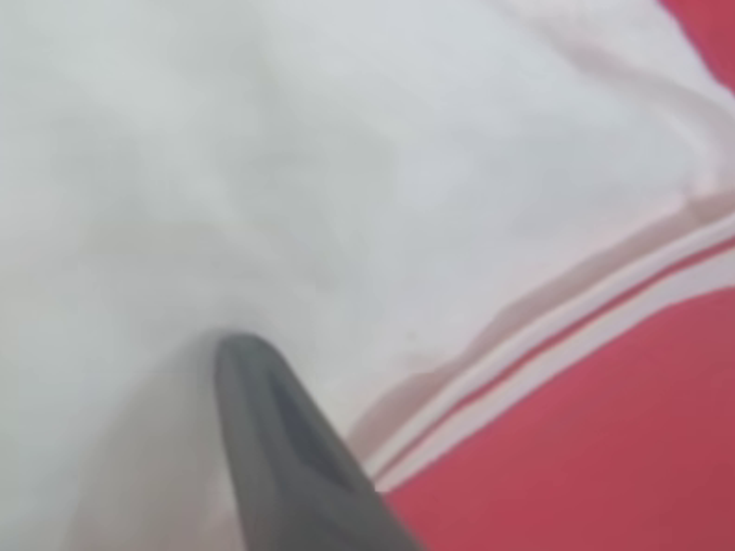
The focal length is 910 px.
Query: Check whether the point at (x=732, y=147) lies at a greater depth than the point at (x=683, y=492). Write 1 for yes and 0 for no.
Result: 0
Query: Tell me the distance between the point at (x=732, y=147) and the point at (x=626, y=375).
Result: 4.3 centimetres
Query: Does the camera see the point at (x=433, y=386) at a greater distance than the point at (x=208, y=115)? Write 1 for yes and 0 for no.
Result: 1
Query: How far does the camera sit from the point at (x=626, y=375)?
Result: 18.6 centimetres
